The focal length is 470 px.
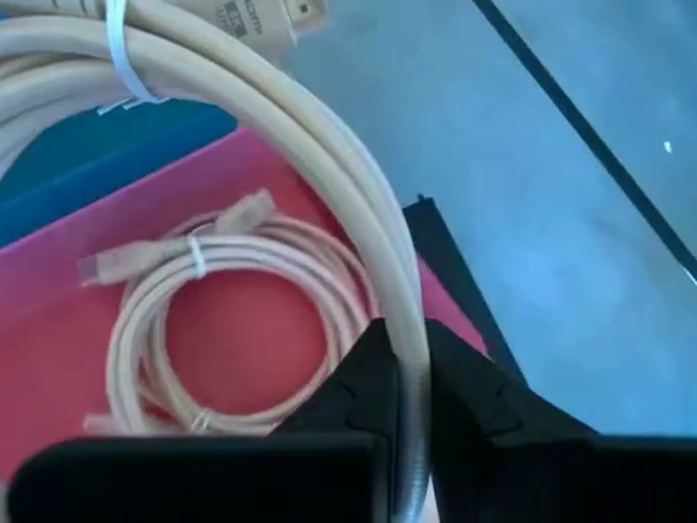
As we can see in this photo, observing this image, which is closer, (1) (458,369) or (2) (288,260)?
(1) (458,369)

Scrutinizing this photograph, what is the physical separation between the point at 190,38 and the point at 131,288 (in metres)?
0.191

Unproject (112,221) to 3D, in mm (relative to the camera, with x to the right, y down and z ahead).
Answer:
(-123, -21, 249)

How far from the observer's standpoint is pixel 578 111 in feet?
5.172

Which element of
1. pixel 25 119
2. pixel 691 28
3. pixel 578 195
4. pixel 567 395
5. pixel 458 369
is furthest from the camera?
pixel 691 28

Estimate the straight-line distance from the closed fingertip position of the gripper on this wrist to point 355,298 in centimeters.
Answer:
15.0

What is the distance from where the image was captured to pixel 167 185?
255 millimetres

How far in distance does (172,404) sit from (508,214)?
1310mm

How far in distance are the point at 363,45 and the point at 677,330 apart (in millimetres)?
1329

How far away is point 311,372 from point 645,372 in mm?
1472

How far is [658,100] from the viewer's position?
1700 millimetres

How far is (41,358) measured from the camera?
25.8 cm

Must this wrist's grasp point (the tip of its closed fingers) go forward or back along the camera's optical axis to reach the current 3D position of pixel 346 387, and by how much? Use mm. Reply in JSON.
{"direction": "back", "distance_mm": 38}

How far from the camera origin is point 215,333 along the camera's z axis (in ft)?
0.888

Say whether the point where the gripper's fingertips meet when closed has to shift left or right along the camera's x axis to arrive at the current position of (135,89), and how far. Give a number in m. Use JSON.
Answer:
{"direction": "left", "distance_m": 0.059}

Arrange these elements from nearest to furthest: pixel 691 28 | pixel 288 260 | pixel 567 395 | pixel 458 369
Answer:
1. pixel 458 369
2. pixel 288 260
3. pixel 567 395
4. pixel 691 28

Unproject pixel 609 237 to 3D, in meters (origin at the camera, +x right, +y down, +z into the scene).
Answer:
(0.843, -0.077, 1.482)

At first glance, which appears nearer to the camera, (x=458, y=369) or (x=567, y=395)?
(x=458, y=369)

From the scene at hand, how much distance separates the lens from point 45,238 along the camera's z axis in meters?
0.235

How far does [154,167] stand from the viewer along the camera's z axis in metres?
0.265

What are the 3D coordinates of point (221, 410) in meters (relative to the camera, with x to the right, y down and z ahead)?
(-0.069, 0.082, 0.261)

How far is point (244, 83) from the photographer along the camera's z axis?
0.093 m

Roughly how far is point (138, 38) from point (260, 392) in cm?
21.1

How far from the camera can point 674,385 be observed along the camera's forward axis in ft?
4.595

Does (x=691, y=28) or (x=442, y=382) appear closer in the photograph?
(x=442, y=382)

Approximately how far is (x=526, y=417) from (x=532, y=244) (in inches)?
56.67

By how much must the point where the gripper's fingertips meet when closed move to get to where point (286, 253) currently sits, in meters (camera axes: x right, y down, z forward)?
(-0.047, -0.022, 0.144)
